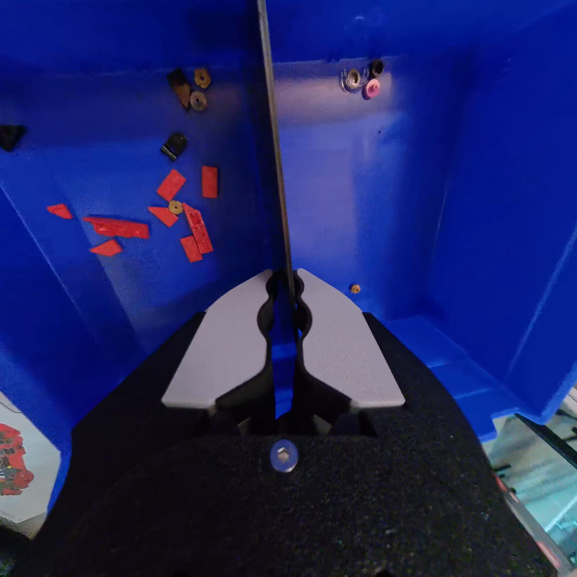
farther from lens, the blue bin near (468, 218) or the surface at (392, 52) - the blue bin near (468, 218)
depth of the surface at (444, 471) - 2 inches
deeper object, the surface at (547, 524) vs the surface at (28, 501) - the surface at (547, 524)
the surface at (28, 501)–the blue bin near (468, 218) distance - 18 inches
Distance (the surface at (392, 52), the surface at (392, 239)) - 4 inches
the surface at (392, 239) distance from viewpoint - 7 inches
depth to the surface at (459, 112) - 6 inches
